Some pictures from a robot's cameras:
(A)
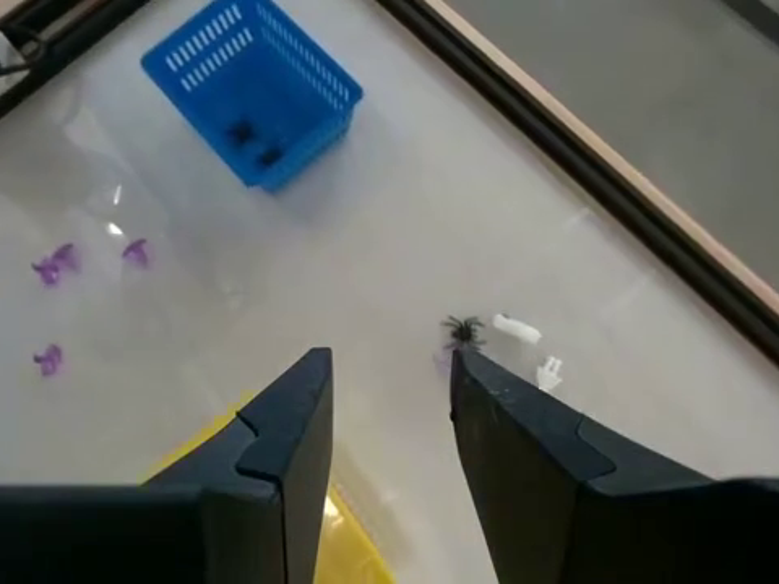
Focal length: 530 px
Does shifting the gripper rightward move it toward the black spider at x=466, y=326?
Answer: Yes.
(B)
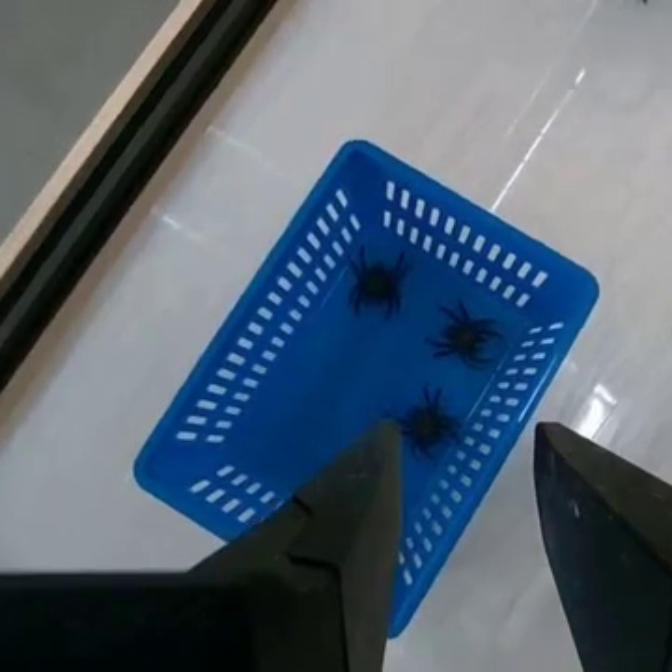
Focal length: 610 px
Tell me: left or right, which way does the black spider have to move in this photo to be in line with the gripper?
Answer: Right.
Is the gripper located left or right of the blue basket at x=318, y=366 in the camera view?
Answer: Right.
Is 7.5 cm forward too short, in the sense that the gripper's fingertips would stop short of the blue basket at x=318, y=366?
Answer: Yes.
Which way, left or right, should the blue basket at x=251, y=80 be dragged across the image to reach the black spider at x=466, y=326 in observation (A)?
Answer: Right.
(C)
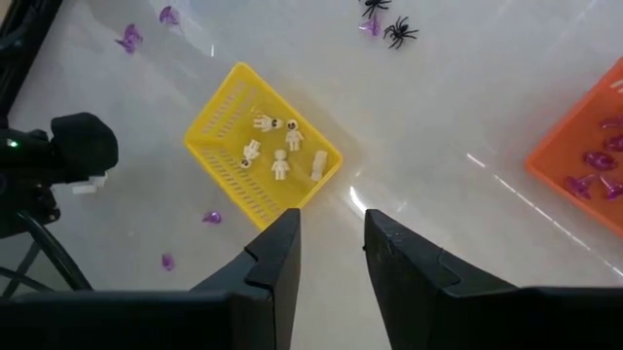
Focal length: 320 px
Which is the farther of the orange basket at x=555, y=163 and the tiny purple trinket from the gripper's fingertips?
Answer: The tiny purple trinket.
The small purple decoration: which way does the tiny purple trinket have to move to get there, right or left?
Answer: Right.
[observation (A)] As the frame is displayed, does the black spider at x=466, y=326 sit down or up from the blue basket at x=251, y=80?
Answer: Down.
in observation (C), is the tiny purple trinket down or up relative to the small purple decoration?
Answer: Down.
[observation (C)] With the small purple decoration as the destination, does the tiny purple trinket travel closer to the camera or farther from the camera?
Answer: Closer.
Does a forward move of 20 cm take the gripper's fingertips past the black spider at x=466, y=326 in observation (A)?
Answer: No.
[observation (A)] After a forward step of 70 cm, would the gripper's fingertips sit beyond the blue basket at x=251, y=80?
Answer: Yes.
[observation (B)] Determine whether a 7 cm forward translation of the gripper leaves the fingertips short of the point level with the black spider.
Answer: Yes.
